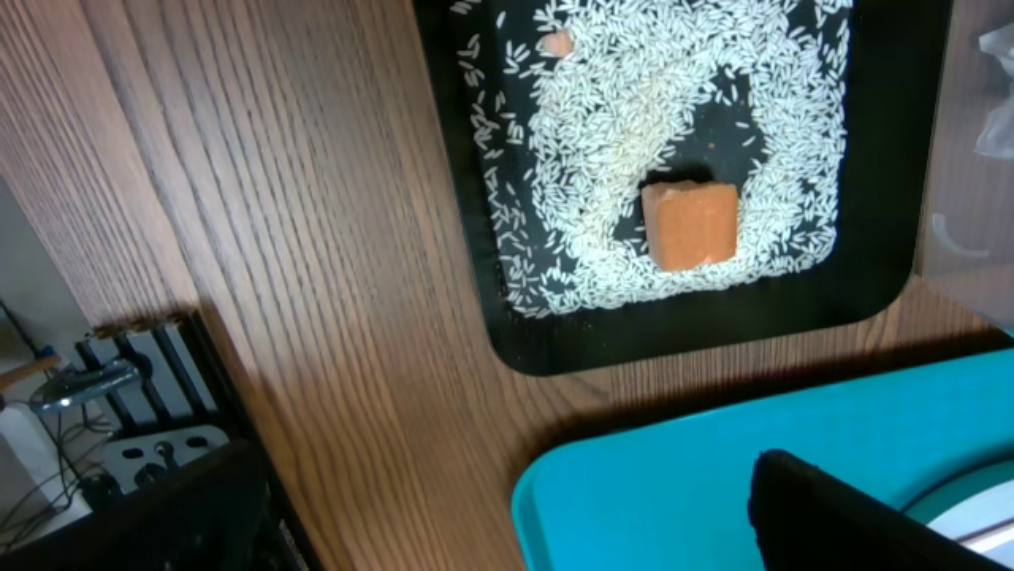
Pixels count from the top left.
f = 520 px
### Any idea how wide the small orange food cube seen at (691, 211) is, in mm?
Probably around 39 millimeters.

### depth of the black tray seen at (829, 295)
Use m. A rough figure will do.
Close to 0.26 meters.

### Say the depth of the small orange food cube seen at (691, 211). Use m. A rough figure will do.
I'd say 0.22 meters.

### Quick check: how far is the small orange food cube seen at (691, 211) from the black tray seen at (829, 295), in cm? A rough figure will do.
Just about 10 centimeters.

